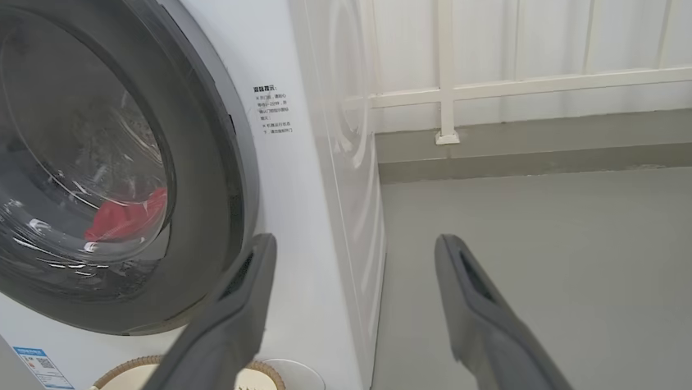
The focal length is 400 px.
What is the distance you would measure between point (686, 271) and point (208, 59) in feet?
3.061

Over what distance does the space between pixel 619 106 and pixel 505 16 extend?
0.505 metres

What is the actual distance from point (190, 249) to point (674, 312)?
80.4cm

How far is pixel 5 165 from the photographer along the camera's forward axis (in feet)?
1.697

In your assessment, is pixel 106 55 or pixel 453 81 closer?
pixel 106 55

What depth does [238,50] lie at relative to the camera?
1.178 ft

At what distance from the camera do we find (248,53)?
1.178 feet

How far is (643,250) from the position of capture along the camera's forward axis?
2.773 ft

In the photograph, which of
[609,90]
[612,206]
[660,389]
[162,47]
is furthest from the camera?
[609,90]

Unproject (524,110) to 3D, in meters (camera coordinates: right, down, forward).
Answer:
(0.603, -0.287, 1.377)

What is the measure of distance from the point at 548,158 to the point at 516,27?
1.317 feet

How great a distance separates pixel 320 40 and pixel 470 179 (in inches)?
37.01

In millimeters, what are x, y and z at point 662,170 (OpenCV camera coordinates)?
(897, -70, 1129)

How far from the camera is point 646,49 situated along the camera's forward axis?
1171 mm

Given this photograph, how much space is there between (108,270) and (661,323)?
873 millimetres

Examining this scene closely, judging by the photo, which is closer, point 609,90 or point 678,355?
point 678,355

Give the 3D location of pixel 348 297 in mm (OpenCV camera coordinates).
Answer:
(3, 127, 494)

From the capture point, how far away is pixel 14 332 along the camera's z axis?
24.38 inches

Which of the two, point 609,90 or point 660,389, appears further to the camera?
point 609,90

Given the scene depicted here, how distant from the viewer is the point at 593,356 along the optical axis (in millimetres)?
637

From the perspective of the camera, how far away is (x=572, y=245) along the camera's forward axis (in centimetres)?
89.7

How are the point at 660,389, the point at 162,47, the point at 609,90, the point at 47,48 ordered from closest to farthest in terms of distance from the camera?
the point at 162,47, the point at 47,48, the point at 660,389, the point at 609,90

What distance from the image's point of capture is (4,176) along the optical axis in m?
0.513
